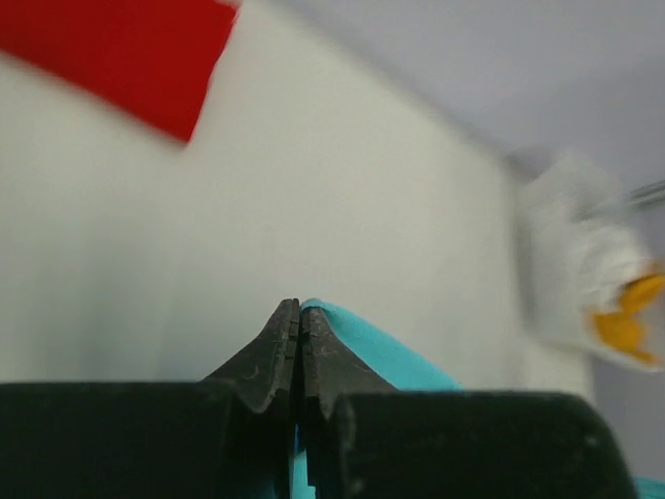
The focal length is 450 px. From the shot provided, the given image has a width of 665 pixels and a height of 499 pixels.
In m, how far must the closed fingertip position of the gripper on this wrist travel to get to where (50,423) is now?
0.118

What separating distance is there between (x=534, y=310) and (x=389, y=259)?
1.041ft

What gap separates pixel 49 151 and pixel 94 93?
2.93 inches

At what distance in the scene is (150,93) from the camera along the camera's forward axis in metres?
0.438

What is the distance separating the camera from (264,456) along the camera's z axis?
5.1cm

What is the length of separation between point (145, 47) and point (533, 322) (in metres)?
0.688

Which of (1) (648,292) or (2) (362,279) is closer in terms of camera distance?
(2) (362,279)

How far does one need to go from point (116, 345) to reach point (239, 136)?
261mm

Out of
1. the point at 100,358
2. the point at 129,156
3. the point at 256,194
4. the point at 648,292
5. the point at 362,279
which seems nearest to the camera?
the point at 100,358

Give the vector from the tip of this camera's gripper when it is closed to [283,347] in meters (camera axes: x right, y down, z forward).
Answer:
(0.000, 0.002, -0.049)

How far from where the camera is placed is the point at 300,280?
1.625ft

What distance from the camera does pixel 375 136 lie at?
2.116 feet

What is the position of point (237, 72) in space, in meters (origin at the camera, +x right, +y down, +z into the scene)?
(-0.114, -0.211, 0.528)

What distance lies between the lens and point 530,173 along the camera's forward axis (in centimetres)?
87.2

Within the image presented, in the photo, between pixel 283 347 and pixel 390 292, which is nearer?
pixel 283 347

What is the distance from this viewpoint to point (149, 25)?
456 millimetres

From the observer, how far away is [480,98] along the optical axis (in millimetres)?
720

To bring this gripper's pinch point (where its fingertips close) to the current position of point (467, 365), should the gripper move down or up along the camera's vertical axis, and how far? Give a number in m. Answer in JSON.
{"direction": "down", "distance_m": 0.140}

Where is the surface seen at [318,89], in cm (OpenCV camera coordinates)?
(-2.0, -21.4, 60.2)

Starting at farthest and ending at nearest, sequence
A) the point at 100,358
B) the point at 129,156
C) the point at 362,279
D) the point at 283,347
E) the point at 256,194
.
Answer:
the point at 362,279, the point at 256,194, the point at 129,156, the point at 100,358, the point at 283,347

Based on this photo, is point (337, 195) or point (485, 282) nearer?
point (337, 195)

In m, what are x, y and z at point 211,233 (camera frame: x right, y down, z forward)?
(-0.123, -0.016, 0.445)

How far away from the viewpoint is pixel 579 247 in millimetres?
750

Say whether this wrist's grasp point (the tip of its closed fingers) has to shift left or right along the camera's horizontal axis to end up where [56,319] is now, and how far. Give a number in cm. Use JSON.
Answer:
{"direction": "left", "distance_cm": 20.8}

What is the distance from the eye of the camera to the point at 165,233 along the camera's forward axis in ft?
1.365

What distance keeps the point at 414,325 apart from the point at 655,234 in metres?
0.601
